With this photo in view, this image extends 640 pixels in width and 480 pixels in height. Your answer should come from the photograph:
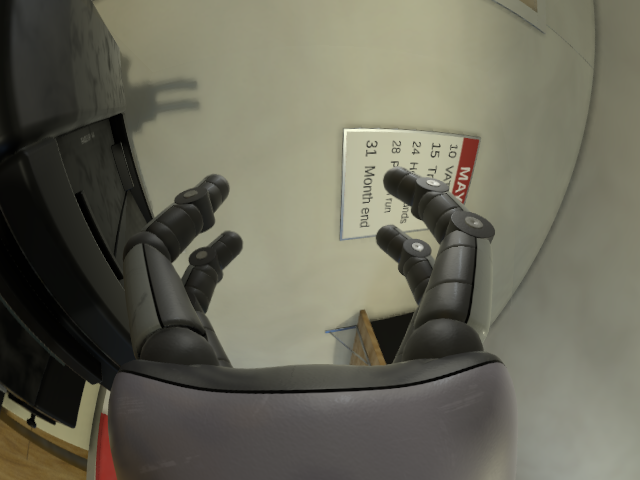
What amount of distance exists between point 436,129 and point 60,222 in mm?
748

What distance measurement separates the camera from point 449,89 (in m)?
0.522

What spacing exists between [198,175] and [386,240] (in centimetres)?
56.2

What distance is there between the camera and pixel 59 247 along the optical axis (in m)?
0.065

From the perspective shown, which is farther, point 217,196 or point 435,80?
point 435,80

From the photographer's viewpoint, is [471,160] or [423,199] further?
[471,160]

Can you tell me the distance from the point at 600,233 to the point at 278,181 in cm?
151.9

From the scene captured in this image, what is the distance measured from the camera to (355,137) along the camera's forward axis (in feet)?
1.860

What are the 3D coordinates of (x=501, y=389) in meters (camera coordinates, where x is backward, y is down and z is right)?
(-0.027, 0.024, 0.029)

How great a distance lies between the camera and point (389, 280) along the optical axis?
0.922m

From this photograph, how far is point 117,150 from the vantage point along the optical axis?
0.272 meters

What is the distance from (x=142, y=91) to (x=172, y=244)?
586 mm

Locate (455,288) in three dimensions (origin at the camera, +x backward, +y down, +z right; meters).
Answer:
(-0.052, 0.012, 0.032)

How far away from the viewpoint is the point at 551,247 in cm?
101.0

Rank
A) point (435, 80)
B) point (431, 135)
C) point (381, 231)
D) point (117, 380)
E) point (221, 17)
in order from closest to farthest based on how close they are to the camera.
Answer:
point (117, 380) < point (381, 231) < point (221, 17) < point (435, 80) < point (431, 135)

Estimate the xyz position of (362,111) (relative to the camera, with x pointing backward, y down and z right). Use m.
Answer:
(-0.537, -0.310, 0.103)

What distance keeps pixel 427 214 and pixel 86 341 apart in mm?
190

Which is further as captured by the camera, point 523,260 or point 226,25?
point 523,260

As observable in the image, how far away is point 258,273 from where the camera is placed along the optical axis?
77.8 centimetres

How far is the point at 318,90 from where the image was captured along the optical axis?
49.1 centimetres

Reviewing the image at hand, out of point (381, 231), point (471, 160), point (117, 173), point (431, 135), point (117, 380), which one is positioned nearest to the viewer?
point (117, 380)

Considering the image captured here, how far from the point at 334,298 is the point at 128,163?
79.4 cm

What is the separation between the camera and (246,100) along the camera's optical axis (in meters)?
0.475
